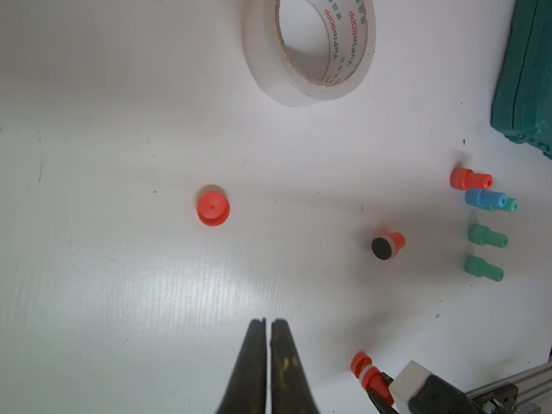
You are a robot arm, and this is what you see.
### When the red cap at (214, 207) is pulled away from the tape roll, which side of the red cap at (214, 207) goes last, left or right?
right

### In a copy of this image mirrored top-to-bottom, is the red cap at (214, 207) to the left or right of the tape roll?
left

